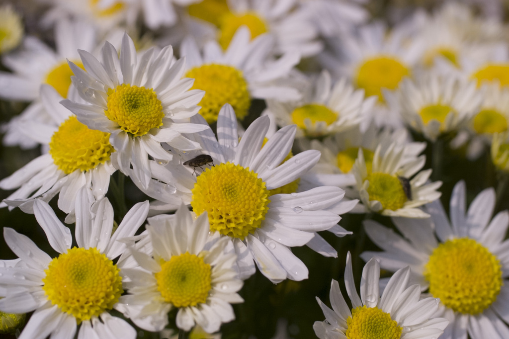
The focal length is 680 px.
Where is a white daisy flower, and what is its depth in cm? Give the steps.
Position in the image: (252, 195)
Edges: (182, 153), (336, 253)
Size in pixels = √((336 − 182)² + (253 − 153)²) = 184 px
Real size ≈ 4.3 cm
Distance from the camera = focal length × real size / size in pixels = 680 × 4.3 / 184 = 15.9 cm
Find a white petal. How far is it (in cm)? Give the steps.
Position in the image: (52, 227)
Edges: (36, 199), (66, 251)
Size in pixels = √((66 − 36)² + (251 − 199)²) = 60 px
Real size ≈ 1.4 cm
Distance from the camera = focal length × real size / size in pixels = 680 × 1.4 / 60 = 15.9 cm
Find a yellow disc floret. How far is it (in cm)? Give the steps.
Position in the image: (83, 283)
Edges: (45, 277), (123, 290)
Size in pixels = √((123 − 45)² + (290 − 277)²) = 79 px
Real size ≈ 1.7 cm
Distance from the camera = focal length × real size / size in pixels = 680 × 1.7 / 79 = 14.6 cm
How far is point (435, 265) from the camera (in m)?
0.184
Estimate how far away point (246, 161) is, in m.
0.168
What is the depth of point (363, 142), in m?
0.200
